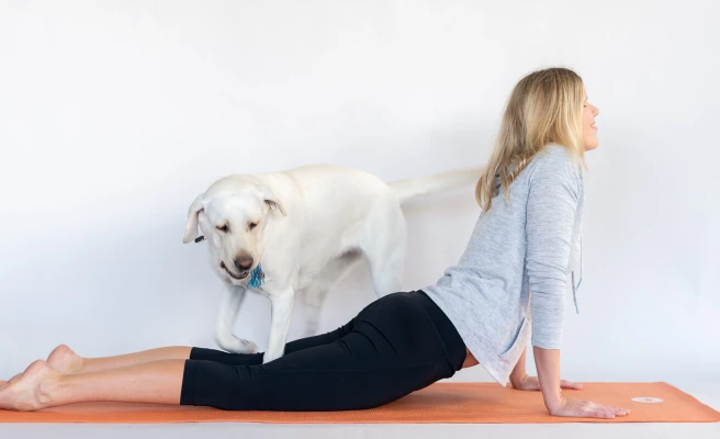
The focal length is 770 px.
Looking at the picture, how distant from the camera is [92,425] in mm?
2027

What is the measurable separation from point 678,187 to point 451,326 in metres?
1.69

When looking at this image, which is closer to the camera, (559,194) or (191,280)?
(559,194)

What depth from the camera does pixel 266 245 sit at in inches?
103

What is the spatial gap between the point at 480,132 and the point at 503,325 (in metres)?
1.42

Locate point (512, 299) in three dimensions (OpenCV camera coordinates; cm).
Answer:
(43, 23, 219)

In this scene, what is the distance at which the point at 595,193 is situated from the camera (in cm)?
341

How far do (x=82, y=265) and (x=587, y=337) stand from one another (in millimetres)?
2302

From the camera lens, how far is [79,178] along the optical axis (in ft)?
11.3

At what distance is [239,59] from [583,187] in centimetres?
179

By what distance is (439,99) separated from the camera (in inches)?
134

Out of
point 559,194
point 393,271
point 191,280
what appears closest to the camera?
point 559,194

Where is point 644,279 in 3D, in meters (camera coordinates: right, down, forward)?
(1.26, 0.27, 3.40)

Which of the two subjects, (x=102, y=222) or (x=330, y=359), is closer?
(x=330, y=359)

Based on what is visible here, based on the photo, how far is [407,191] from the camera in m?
3.12

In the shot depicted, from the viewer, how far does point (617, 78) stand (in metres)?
3.37

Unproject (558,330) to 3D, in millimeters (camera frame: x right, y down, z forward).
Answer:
(539, 303, 2084)

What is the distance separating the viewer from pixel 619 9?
3.36 m

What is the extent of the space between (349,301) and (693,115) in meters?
1.73

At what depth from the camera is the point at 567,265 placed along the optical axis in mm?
2182

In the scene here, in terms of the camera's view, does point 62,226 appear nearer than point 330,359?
No

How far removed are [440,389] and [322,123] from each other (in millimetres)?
1310

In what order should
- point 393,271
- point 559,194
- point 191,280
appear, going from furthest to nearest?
point 191,280 → point 393,271 → point 559,194
